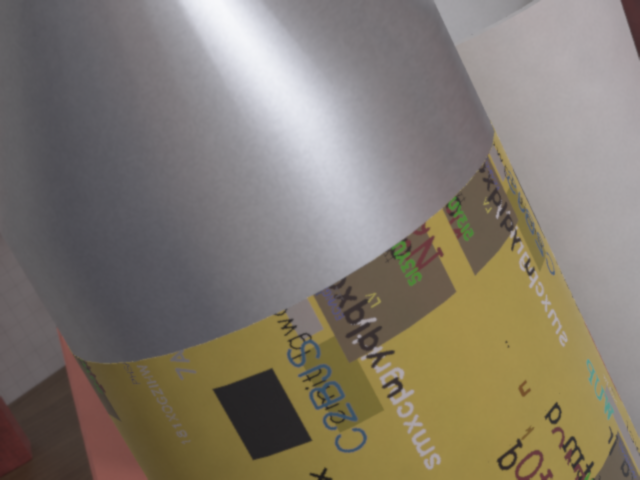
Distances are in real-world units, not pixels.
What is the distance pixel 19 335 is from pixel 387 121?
291.4cm

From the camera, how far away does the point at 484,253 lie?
18.8 cm

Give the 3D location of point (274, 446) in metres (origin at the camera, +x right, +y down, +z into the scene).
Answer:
(-0.006, 0.027, 0.184)

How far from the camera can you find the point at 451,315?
0.184m

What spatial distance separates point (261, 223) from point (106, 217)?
0.019m

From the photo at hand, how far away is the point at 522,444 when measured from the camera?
19.0 centimetres

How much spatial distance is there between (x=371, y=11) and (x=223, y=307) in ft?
0.140

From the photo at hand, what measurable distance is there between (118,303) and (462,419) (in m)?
0.047

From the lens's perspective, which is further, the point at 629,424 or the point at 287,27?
the point at 629,424

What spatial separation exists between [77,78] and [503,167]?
0.060m

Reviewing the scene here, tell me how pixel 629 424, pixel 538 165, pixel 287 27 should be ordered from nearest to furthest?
1. pixel 287 27
2. pixel 629 424
3. pixel 538 165

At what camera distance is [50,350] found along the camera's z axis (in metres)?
3.047

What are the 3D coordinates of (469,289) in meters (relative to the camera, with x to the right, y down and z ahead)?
(0.020, 0.006, 0.185)

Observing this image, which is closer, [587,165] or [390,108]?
[390,108]

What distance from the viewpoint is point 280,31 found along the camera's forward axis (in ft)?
0.577

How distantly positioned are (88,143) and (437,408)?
0.184 ft

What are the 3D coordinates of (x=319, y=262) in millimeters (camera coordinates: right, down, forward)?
(0, 3, 176)

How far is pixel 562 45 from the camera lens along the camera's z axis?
0.280m

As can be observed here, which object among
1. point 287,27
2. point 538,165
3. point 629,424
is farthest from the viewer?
point 538,165

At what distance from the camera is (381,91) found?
17.8 centimetres

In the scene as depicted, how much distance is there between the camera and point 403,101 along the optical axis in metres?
0.180

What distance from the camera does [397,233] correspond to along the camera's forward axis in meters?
0.179
